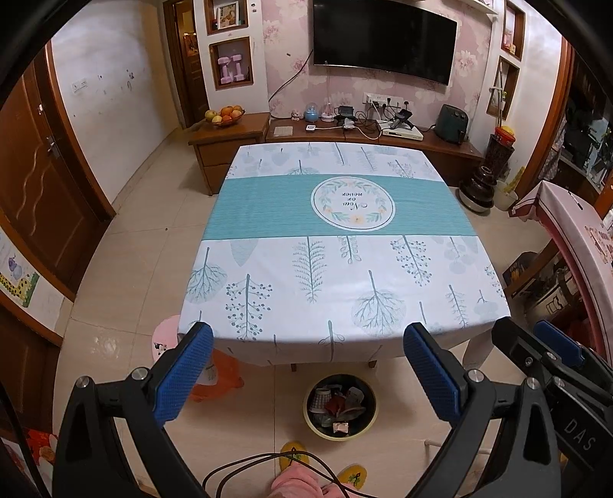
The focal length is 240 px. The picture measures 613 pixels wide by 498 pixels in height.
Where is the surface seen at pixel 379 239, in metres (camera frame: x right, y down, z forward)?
(0.153, -0.040, 0.471)

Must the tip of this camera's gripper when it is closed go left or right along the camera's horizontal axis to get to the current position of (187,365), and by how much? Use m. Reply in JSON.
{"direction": "left", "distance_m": 0.050}

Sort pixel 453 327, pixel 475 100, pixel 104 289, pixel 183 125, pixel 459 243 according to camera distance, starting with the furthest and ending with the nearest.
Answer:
pixel 183 125 > pixel 475 100 > pixel 104 289 > pixel 459 243 > pixel 453 327

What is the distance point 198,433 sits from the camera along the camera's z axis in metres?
0.725

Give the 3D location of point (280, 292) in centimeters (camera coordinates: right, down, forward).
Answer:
(-4.4, 5.7, 40.3)

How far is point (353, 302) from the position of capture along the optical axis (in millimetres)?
390

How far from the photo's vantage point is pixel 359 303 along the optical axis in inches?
15.30

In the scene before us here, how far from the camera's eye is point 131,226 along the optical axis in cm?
147.7

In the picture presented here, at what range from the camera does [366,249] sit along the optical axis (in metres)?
0.456

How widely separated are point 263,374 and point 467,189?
1.877m

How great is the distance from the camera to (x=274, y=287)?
1.340 feet

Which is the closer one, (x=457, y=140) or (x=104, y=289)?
(x=104, y=289)

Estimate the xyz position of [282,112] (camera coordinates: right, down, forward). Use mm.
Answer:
(-185, -1154, 1597)

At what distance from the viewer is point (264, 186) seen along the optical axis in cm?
58.3

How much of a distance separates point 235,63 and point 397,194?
154.3 centimetres

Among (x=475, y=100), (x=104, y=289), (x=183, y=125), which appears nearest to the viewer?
(x=104, y=289)

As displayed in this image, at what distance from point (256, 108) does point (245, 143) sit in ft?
1.421

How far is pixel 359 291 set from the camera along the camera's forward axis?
1.318 feet

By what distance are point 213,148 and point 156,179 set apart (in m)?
1.016

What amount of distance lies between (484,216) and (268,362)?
1941mm

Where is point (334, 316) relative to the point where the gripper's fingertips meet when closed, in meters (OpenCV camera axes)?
(0.047, 0.058, 0.245)

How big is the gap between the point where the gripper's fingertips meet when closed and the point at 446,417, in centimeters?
9.0

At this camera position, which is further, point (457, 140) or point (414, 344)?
point (457, 140)

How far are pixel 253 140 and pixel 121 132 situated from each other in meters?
1.571

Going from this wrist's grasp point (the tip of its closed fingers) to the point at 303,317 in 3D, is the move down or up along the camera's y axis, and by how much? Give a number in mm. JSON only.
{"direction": "down", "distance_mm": 59}

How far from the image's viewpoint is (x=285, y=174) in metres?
0.615
